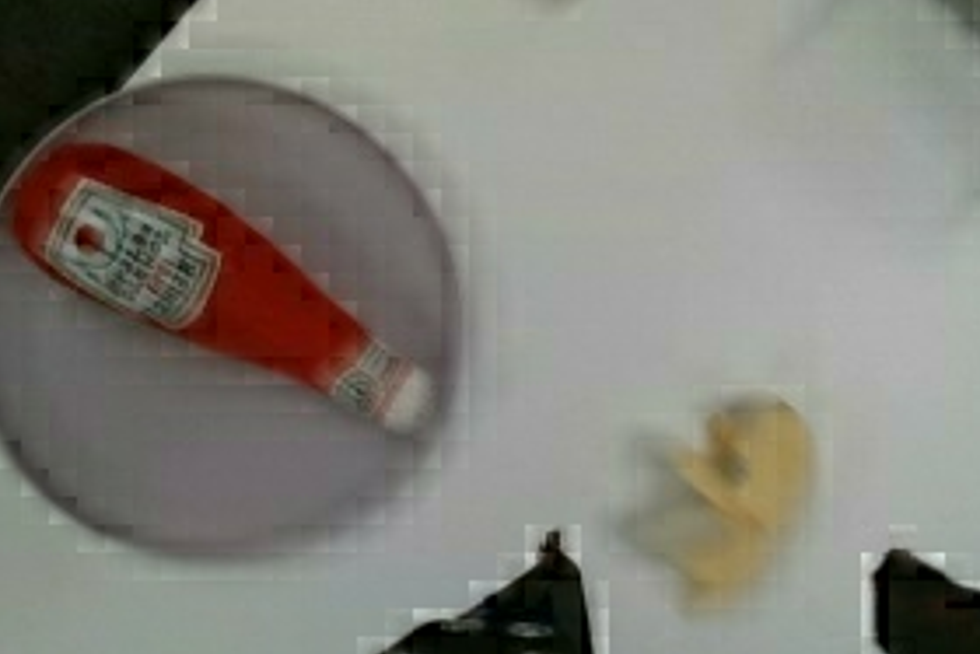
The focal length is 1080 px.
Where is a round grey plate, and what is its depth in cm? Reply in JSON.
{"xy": [103, 466], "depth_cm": 55.9}
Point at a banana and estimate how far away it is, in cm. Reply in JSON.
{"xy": [733, 494], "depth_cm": 56.6}
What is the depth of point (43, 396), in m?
0.560
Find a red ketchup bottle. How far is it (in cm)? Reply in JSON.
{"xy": [215, 309], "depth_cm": 52.2}
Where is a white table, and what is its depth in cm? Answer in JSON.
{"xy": [890, 257], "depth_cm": 57.1}
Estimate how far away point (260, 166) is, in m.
0.550
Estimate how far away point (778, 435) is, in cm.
56.7
